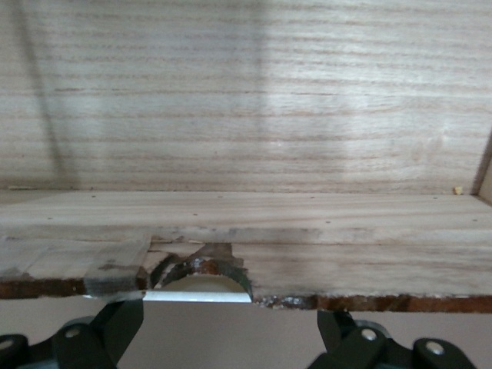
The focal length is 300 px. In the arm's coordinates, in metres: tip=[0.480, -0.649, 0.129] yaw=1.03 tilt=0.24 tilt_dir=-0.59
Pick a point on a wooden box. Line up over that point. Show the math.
Wooden box: at (289, 147)
Spot straight below the gripper: (232, 270)
Gap right in the picture ≈ 0.034 m
Gap up in the picture ≈ 0.080 m
Picture right, in the arm's axes = (cos(yaw), sin(yaw)) = (cos(1.03), sin(1.03)) = (0.515, 0.857)
Picture up, in the arm's axes = (-sin(yaw), cos(yaw)) = (-0.857, 0.515)
Move = gap right * picture right + gap up * picture up = 0.034 * (0.515, 0.857) + 0.080 * (-0.857, 0.515) = (-0.051, 0.070) m
Goal = tip + move = (0.480, -0.649) + (-0.051, 0.070) = (0.429, -0.579) m
Length of the move = sqrt((-0.051)^2 + 0.070^2) = 0.087 m
Already lined up (within 0.02 m)? 0.087 >= 0.02, so no
